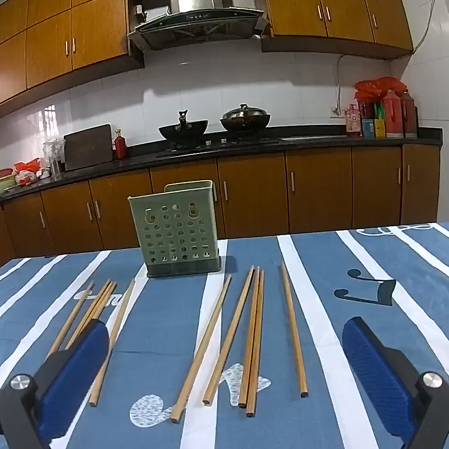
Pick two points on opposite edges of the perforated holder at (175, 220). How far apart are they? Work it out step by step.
Actual size ≈ 12.8 cm
Opposite edges: (137, 233), (215, 225)
Size in pixels = sqrt((215 - 137)^2 + (233 - 225)^2) = 78 px
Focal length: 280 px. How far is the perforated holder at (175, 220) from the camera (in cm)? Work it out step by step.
Depth = focal length * actual size / size in pixels = 280 * 12.8 / 78 = 45.9 cm
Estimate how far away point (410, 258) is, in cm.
43.4
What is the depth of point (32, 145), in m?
1.902
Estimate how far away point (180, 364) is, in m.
0.279
